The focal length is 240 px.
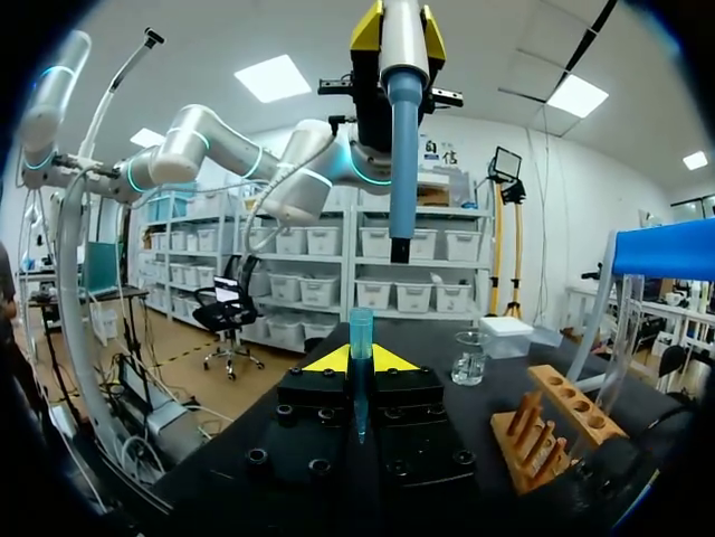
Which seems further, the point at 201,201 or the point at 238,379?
the point at 201,201

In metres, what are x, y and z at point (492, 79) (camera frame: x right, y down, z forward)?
(1.196, -1.665, 1.437)

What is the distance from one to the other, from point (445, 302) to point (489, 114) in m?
2.147

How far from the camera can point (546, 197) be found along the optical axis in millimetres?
2000

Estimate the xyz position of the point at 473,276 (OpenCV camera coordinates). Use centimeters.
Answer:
(106.5, 15.0, 208.9)

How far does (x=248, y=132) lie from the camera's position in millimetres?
2662

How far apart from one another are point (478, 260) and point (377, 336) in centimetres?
158.3

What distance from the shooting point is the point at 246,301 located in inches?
64.37

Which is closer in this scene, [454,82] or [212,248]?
[454,82]

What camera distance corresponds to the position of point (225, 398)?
46.50 inches

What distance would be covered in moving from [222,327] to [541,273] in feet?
9.852

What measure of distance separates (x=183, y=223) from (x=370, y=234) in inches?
104.34

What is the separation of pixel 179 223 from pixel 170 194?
17.74 inches

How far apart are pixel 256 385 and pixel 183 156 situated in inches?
63.73

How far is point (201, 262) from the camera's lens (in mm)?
2564

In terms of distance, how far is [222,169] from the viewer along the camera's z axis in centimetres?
272.2

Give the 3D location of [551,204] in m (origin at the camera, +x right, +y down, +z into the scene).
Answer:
(2.154, -0.648, 1.989)

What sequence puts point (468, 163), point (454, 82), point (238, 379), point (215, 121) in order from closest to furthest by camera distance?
point (215, 121), point (238, 379), point (454, 82), point (468, 163)

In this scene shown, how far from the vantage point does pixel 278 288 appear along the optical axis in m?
2.006

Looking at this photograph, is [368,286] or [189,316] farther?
[189,316]

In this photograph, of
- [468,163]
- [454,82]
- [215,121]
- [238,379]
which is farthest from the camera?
[468,163]

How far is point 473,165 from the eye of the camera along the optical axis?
7.154 ft

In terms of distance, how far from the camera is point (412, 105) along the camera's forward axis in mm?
89
